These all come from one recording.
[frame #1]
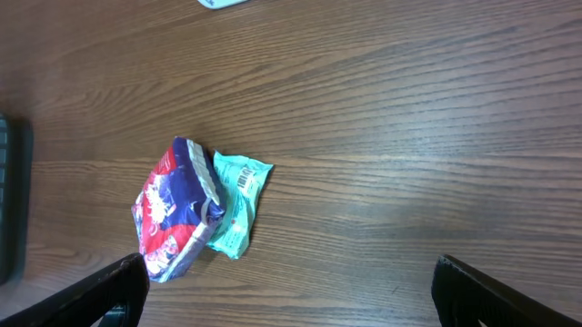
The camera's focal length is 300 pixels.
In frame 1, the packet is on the left.
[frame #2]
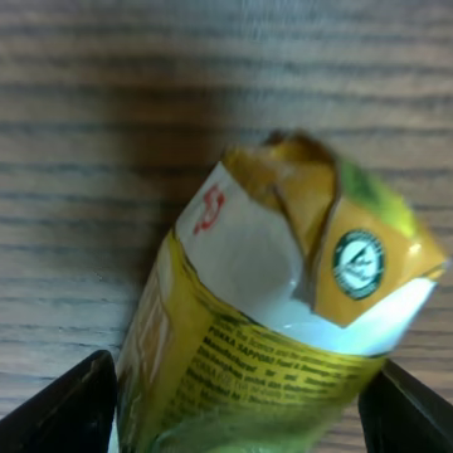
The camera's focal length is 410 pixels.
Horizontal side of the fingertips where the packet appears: right
